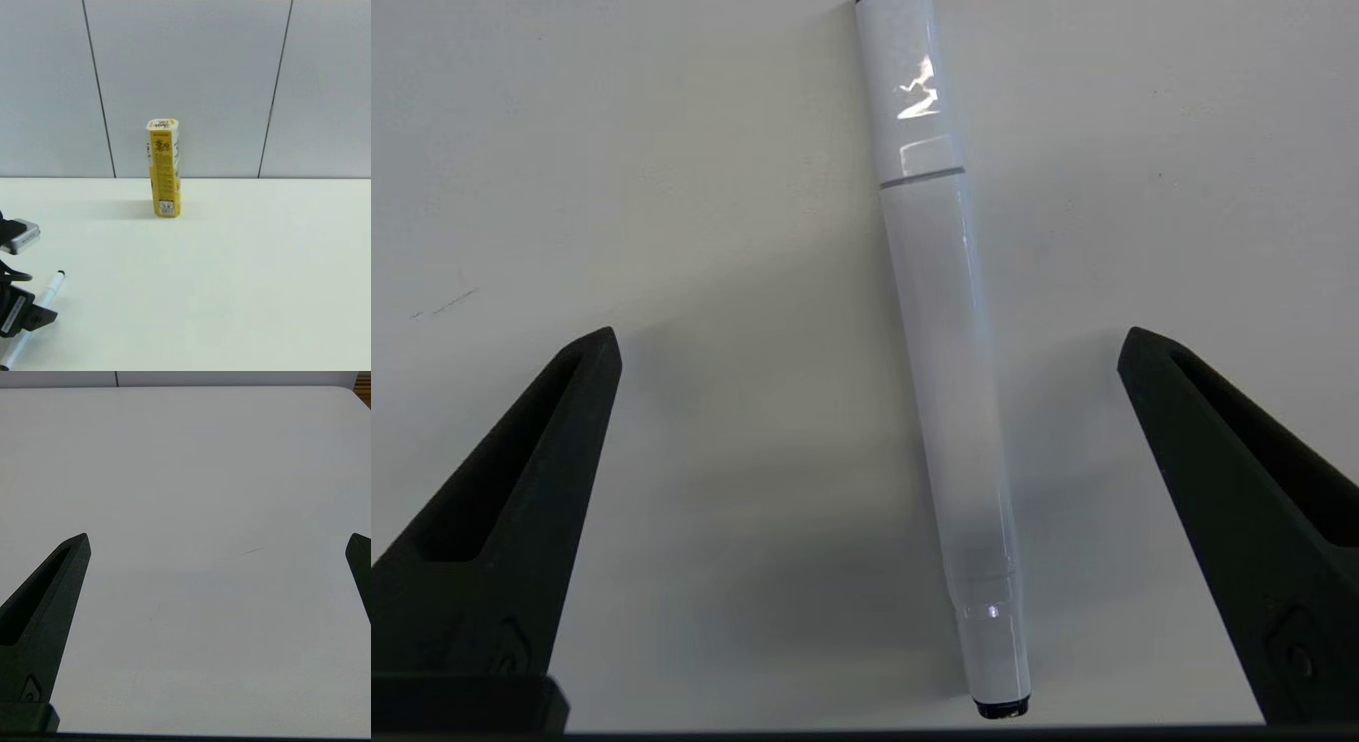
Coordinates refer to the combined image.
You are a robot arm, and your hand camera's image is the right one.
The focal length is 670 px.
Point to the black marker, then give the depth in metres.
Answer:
[947,392], 0.138 metres

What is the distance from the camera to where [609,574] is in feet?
0.51

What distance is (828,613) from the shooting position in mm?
156

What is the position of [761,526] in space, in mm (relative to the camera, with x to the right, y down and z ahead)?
(-24, 36, 152)

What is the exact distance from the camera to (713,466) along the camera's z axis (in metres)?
0.15

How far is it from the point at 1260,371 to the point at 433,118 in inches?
7.18

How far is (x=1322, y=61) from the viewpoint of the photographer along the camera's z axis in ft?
0.43

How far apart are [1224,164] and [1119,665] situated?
113 millimetres

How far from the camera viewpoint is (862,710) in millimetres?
161

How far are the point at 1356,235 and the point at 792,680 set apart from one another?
157 mm

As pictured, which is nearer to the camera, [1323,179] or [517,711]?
[517,711]

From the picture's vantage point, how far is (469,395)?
0.15 metres

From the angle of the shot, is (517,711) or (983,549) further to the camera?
(983,549)

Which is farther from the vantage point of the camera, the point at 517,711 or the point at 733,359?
the point at 733,359

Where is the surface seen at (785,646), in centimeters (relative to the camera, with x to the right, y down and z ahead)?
(-1.9, 6.6, 15.8)

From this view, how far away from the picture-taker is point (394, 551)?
70 millimetres

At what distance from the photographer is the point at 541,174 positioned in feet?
0.45

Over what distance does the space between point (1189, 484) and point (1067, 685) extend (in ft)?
0.27
